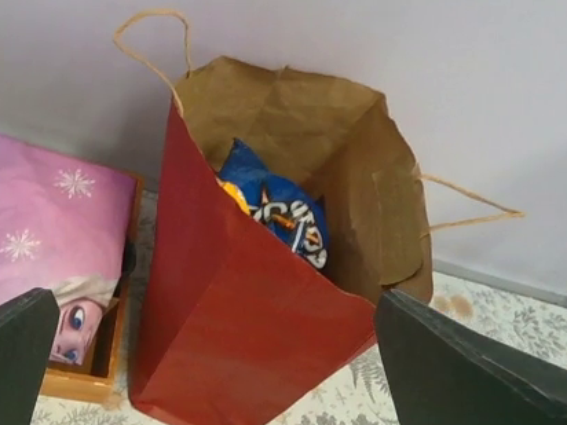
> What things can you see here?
I can see a red paper bag with a blue packet inside, a pink item with white snowflakes in a wooden tray, a floral-patterned surface, a pale wall and two dark gripper fingers.
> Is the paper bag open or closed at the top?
The paper bag is wide open at the top.
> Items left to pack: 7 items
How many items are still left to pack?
There are 7 items left to pack.
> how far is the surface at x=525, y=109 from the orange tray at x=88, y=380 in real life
about 0.572 m
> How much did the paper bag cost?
I can't tell the bag's price from the photo.
